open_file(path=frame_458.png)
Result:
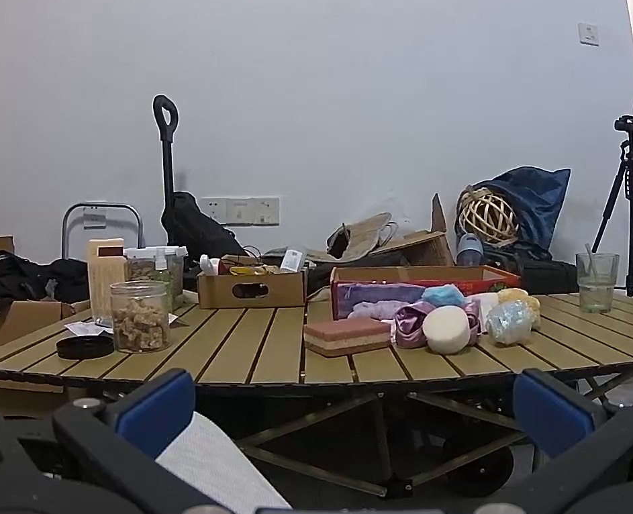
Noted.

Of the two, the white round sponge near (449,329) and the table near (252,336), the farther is the table.
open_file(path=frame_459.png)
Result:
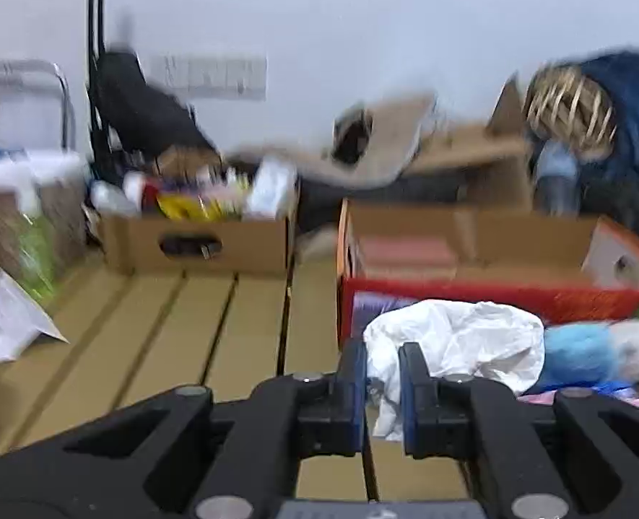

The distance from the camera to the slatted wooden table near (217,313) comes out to 51.4 centimetres.
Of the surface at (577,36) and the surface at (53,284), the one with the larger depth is the surface at (577,36).
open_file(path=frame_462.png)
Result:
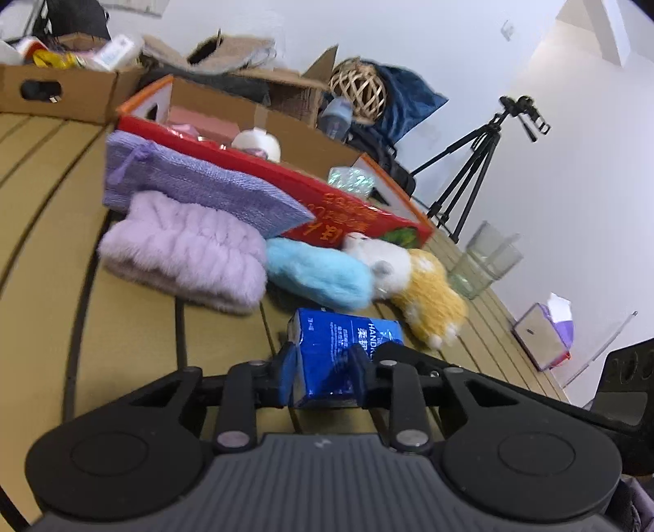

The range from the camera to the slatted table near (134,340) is 13.6 centimetres.
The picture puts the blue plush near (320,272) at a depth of 19.3 centimetres.
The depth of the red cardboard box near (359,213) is 27.4 centimetres.
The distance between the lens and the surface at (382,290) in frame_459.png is 41.8 centimetres.
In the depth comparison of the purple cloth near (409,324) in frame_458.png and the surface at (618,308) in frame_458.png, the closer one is the purple cloth near (409,324) in frame_458.png.
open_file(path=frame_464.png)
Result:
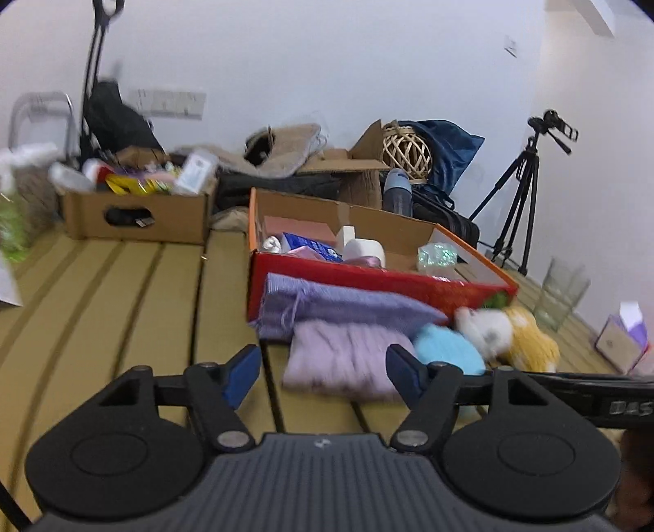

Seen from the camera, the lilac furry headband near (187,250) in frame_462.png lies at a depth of 15.3 centimetres.
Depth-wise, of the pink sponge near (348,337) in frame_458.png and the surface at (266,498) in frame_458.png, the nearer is the surface at (266,498) in frame_458.png.
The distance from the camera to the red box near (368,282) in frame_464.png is 27.2 centimetres.
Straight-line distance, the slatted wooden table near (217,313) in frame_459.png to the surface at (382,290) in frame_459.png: 17.8 centimetres.
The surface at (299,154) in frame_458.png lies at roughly 159.8 centimetres from the camera.
